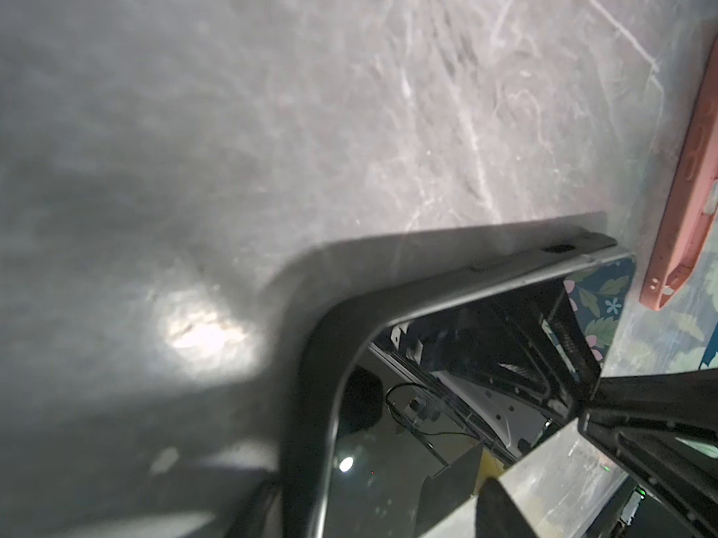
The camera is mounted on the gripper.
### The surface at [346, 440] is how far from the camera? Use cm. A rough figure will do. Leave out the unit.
9

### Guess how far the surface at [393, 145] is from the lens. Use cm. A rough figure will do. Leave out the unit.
9

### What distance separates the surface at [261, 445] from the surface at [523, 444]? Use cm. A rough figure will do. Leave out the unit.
8

